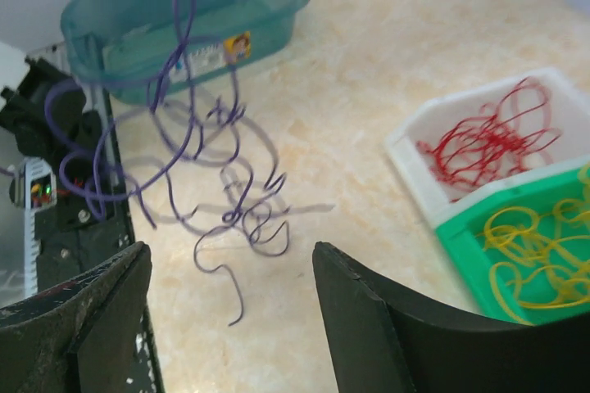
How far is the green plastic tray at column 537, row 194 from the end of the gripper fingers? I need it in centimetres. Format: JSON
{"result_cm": 31.2}
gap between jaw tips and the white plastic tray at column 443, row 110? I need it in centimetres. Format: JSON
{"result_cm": 34.0}
